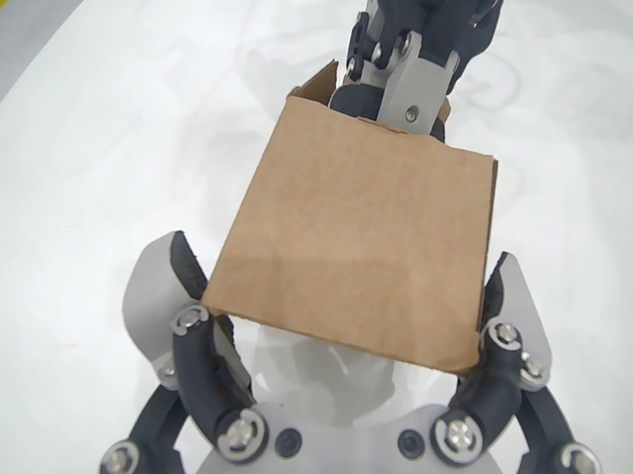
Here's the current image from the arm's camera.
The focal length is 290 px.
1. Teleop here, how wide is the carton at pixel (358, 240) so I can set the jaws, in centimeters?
8.5
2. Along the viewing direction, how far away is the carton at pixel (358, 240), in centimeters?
9.3
